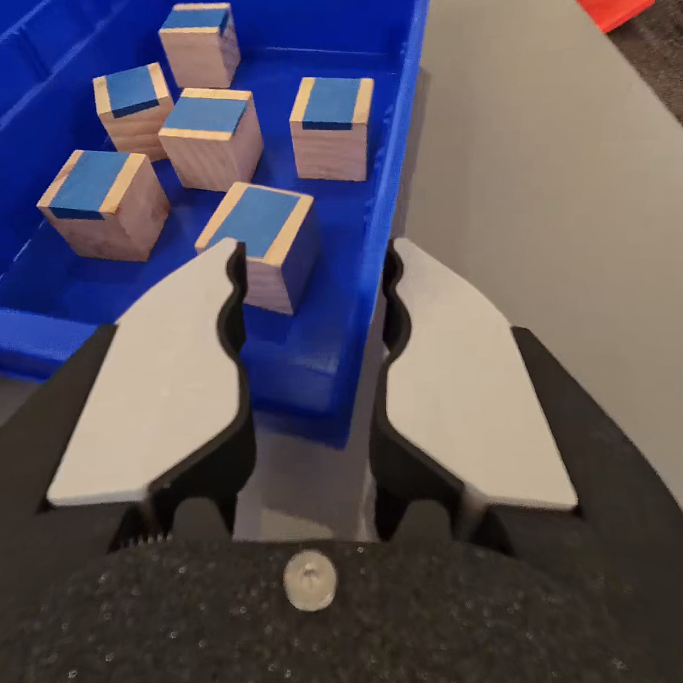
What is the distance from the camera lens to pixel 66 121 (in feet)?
0.743

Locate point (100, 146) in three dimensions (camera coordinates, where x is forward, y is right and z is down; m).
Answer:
(0.252, -0.152, -0.123)

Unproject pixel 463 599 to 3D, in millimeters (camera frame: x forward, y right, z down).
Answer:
(53, 13, 27)

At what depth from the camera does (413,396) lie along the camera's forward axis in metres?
0.080

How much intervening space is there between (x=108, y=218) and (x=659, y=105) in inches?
12.50

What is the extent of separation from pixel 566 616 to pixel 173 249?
0.696 ft

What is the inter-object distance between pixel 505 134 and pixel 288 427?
0.218m

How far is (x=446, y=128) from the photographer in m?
0.257

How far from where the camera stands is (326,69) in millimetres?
281

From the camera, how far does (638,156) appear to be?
0.785ft

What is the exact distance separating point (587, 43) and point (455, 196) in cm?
18.2

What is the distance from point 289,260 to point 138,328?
90mm

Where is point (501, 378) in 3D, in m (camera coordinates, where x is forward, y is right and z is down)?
(0.084, 0.029, 0.006)

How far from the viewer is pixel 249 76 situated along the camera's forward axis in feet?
0.923

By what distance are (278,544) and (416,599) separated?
1.7cm

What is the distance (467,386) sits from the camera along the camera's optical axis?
0.082 m

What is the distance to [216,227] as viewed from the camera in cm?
17.3

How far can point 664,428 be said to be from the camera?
0.175 meters
